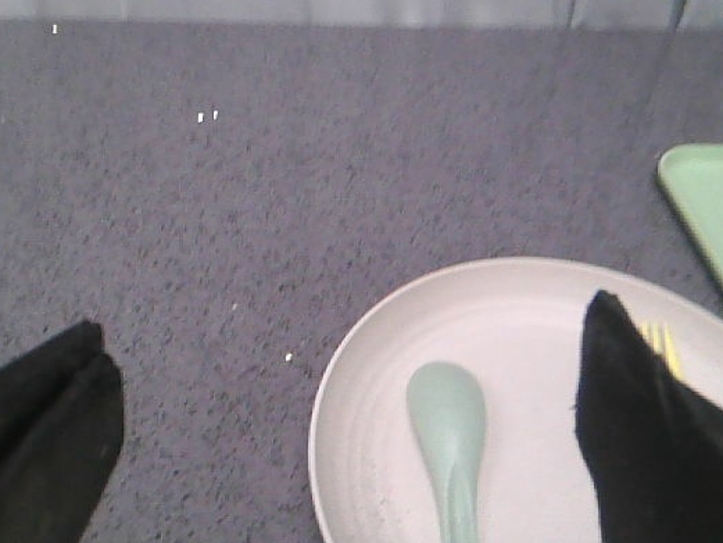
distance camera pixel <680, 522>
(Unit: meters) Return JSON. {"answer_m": 0.080}
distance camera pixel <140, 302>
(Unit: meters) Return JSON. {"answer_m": 0.388}
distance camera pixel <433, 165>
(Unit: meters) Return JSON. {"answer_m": 0.488}
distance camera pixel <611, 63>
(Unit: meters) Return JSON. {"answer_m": 0.614}
